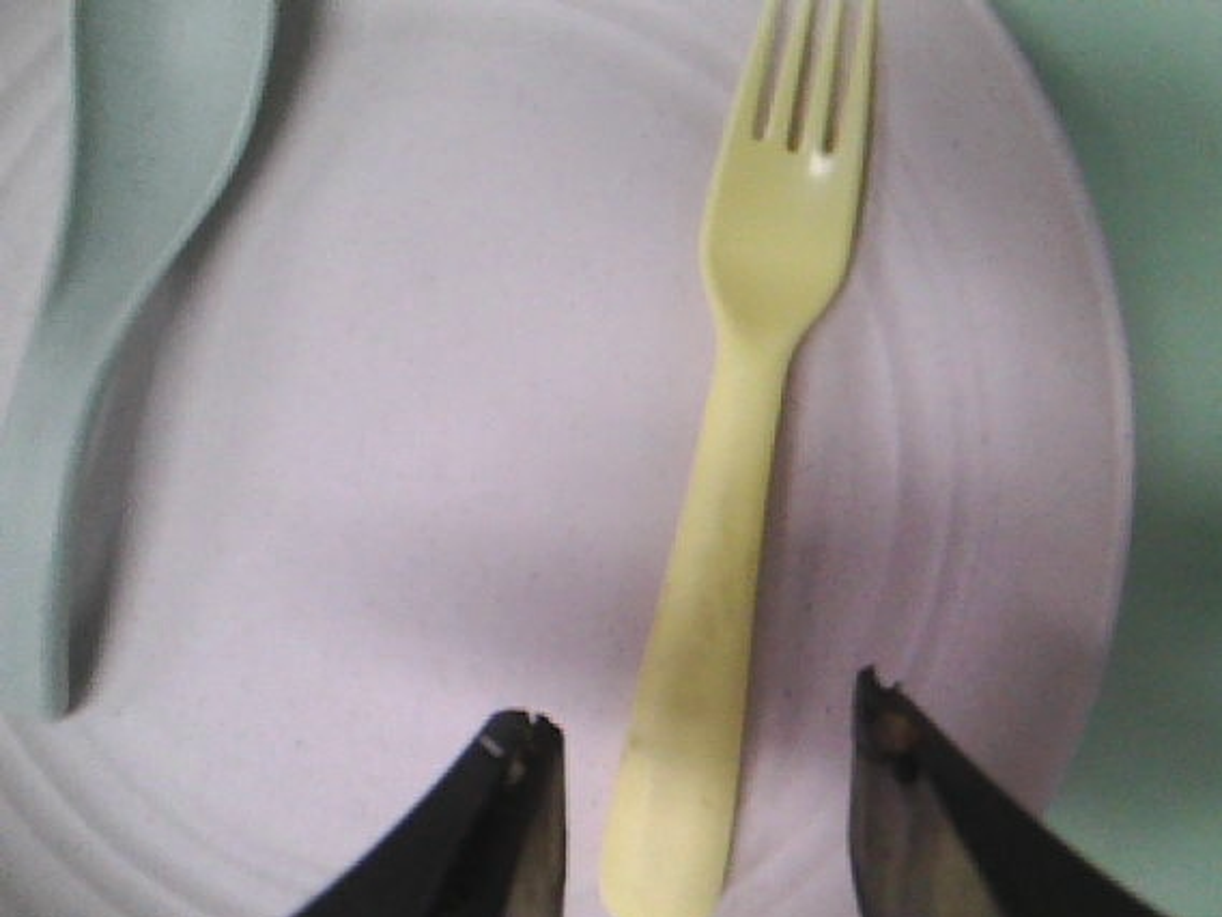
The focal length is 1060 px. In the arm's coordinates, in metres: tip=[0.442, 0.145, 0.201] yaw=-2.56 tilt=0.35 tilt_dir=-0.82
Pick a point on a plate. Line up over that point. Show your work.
Plate: pixel (418, 388)
Going straight down, the gripper lands at: (729, 671)
Offset right in the picture ≈ -0.053 m
Offset up in the picture ≈ 0.050 m
Picture right, in the arm's axes = (cos(yaw), sin(yaw)) = (cos(-2.56), sin(-2.56)) = (-0.836, -0.549)
Picture up, in the arm's axes = (-sin(yaw), cos(yaw)) = (0.549, -0.836)
Move = offset right × picture right + offset up × picture up = -0.053 × (-0.836, -0.549) + 0.050 × (0.549, -0.836) = (0.072, -0.013) m
New position = tip + move = (0.442, 0.145) + (0.072, -0.013) = (0.514, 0.132) m
Length of the move = √(0.072² + (-0.013)²) = 0.073 m
Already lined up (within 0.02 m)? 0.073 ≥ 0.02, so no
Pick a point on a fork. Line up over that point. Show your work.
Fork: pixel (786, 192)
Going straight down, the gripper lands at: (729, 671)
Offset right in the picture ≈ 0.012 m
Offset up in the picture ≈ 0.080 m
Picture right, in the arm's axes = (cos(yaw), sin(yaw)) = (cos(-2.56), sin(-2.56)) = (-0.836, -0.549)
Picture up, in the arm's axes = (-sin(yaw), cos(yaw)) = (0.549, -0.836)
Move = offset right × picture right + offset up × picture up = 0.012 × (-0.836, -0.549) + 0.080 × (0.549, -0.836) = (0.034, -0.073) m
New position = tip + move = (0.442, 0.145) + (0.034, -0.073) = (0.476, 0.072) m
Length of the move = √(0.034² + (-0.073)²) = 0.081 m
Already lined up (within 0.02 m)? 0.081 ≥ 0.02, so no
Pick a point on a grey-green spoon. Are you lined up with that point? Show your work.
Grey-green spoon: pixel (168, 74)
Going straight down, the gripper lands at: (729, 671)
Offset right in the picture ≈ -0.086 m
Offset up in the picture ≈ 0.100 m
Picture right, in the arm's axes = (cos(yaw), sin(yaw)) = (cos(-2.56), sin(-2.56)) = (-0.836, -0.549)
Picture up, in the arm's axes = (-sin(yaw), cos(yaw)) = (0.549, -0.836)
Move = offset right × picture right + offset up × picture up = -0.086 × (-0.836, -0.549) + 0.100 × (0.549, -0.836) = (0.127, -0.036) m
New position = tip + move = (0.442, 0.145) + (0.127, -0.036) = (0.569, 0.109) m
Length of the move = √(0.127² + (-0.036)²) = 0.132 m
Lined up (within 0.02 m)? 0.132 ≥ 0.02, so no
